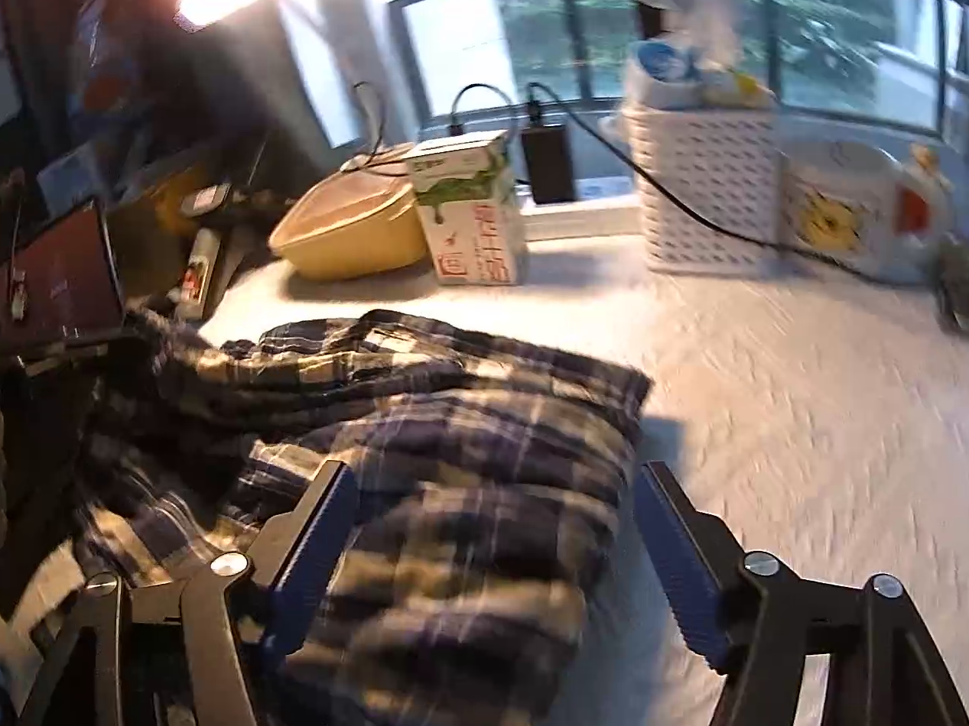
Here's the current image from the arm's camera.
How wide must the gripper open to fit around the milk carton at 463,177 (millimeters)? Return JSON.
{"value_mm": 69}
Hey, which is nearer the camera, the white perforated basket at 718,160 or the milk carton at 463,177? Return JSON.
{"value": "white perforated basket"}
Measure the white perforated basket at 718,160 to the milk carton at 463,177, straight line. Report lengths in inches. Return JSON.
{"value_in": 6.5}
